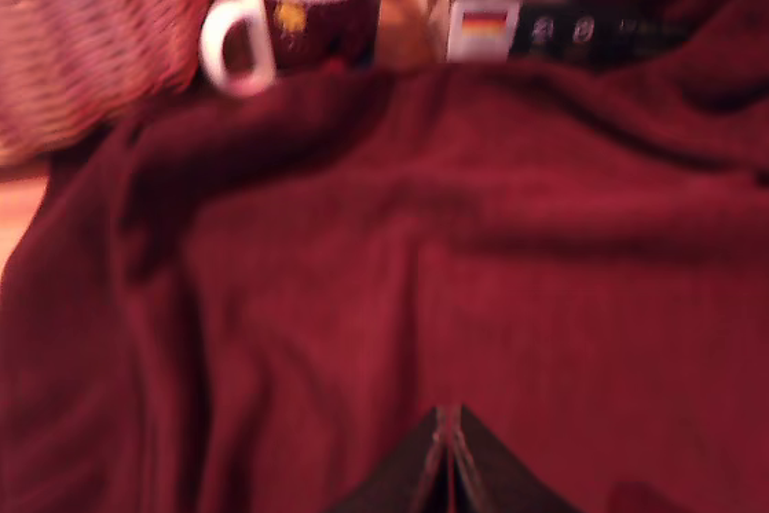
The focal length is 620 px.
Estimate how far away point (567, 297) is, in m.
0.300
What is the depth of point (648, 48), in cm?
39.4
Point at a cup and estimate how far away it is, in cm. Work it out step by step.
Pixel: (306, 7)
Edge pixels: (204, 25), (377, 25)
Size in pixels = 377 - 204 = 173 px
Physical size ≈ 9.2 cm
Distance from the camera = focal length * physical size / size in pixels = 620 * 9.2 / 173 = 33.0 cm
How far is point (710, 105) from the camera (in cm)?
38.1
